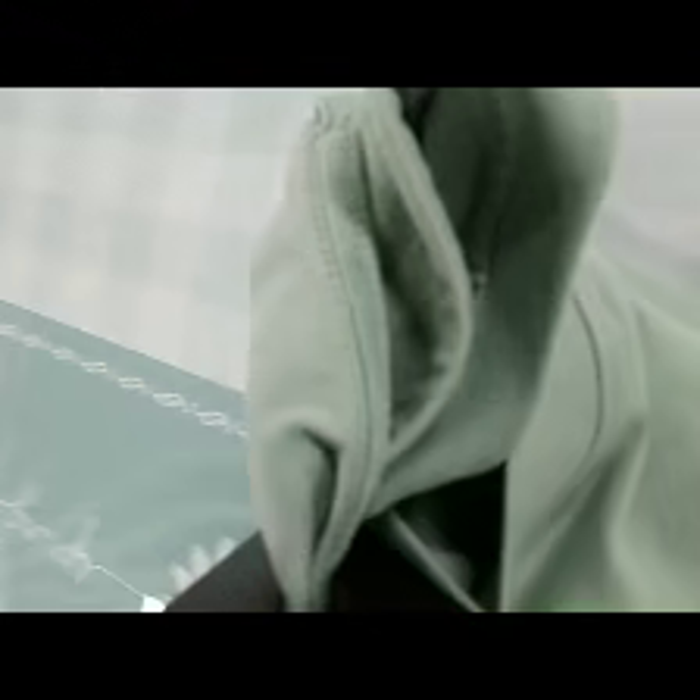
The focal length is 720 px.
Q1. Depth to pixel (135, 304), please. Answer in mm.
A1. About 436 mm

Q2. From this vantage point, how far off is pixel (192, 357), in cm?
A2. About 40.1 cm

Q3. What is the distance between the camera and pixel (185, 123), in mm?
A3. About 414 mm

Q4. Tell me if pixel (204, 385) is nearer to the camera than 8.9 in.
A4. No

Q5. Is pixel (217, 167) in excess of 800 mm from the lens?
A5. No

